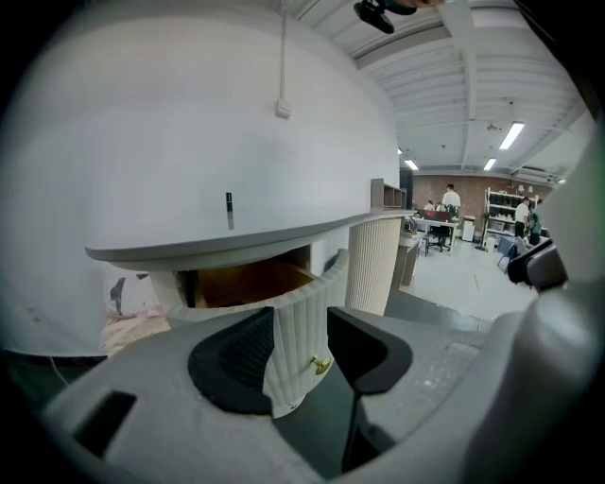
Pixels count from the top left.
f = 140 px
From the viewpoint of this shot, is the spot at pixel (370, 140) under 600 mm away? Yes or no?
no
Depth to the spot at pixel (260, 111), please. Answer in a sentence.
The depth is 581 mm.
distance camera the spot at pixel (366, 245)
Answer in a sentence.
It's 696 mm away.
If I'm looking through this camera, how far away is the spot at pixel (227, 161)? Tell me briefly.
Around 555 mm.
